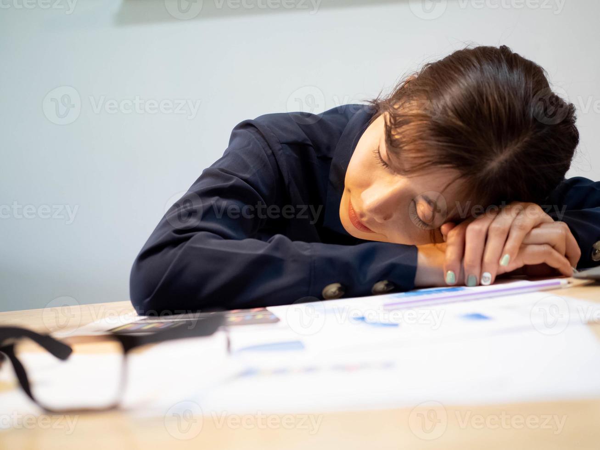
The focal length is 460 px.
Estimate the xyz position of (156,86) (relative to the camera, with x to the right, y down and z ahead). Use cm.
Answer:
(-39, -38, 125)

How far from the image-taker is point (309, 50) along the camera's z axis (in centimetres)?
123

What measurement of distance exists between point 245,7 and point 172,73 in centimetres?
26

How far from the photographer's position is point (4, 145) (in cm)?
129

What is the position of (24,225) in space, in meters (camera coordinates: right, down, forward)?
(-0.79, 0.00, 1.31)

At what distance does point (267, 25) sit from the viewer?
4.02 feet

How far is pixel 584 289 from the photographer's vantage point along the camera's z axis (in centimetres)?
45

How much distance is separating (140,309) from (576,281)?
457mm

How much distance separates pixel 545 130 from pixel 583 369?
360 millimetres

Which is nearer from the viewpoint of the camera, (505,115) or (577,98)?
(505,115)

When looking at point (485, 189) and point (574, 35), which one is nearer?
point (485, 189)

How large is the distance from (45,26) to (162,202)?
1.87ft

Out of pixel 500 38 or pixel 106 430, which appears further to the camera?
pixel 500 38

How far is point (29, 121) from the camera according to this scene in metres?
1.28

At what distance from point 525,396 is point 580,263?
0.42 m

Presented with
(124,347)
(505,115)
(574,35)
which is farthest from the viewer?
(574,35)

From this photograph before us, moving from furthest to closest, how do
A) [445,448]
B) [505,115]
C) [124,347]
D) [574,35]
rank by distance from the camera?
1. [574,35]
2. [505,115]
3. [124,347]
4. [445,448]

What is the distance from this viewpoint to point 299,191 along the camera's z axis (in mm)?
726

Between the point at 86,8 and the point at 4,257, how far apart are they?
2.40 feet

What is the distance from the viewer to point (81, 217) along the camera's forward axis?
1299 mm

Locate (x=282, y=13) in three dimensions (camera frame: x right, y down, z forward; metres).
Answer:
(-0.05, -0.56, 1.22)

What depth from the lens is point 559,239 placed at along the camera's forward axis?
503 mm

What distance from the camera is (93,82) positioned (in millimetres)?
1261
